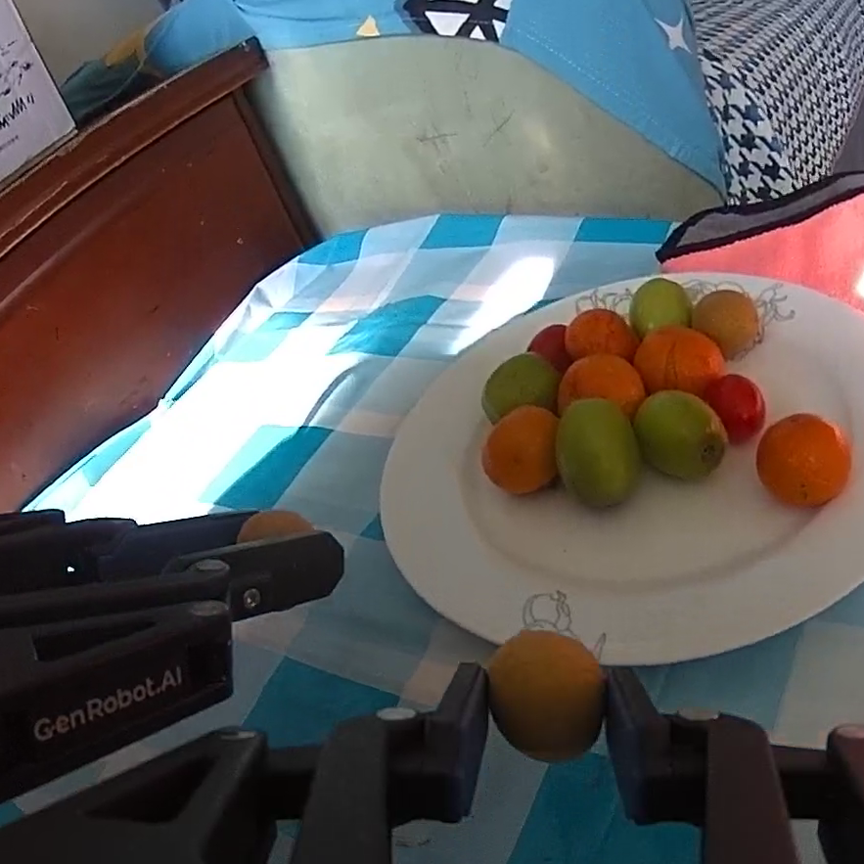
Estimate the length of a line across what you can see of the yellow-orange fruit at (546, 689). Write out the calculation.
Physical span ≈ 2.6 cm
Endpoints: (540, 630), (555, 762)
Span in pixels = √((555 − 540)² + (762 − 630)²) = 133 px
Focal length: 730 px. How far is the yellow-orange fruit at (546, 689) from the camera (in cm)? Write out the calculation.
Depth = focal length × physical span / span in pixels = 730 × 2.6 / 133 = 14.3 cm
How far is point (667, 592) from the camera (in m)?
0.21
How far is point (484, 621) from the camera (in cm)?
21.7
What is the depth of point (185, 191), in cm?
42.2
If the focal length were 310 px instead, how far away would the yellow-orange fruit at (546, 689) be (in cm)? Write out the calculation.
Depth = focal length × physical span / span in pixels = 310 × 2.6 / 133 = 6.1 cm
